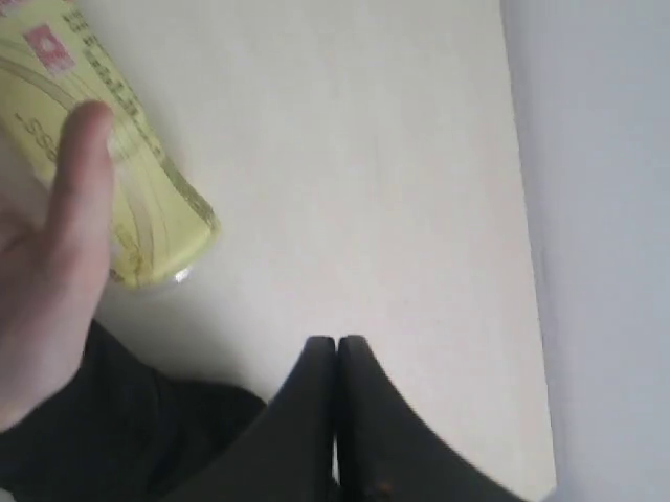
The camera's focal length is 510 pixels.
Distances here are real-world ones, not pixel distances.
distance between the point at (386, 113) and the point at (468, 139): 8.7 cm
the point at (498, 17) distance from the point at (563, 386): 41.1 cm
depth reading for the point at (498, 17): 41.1 cm
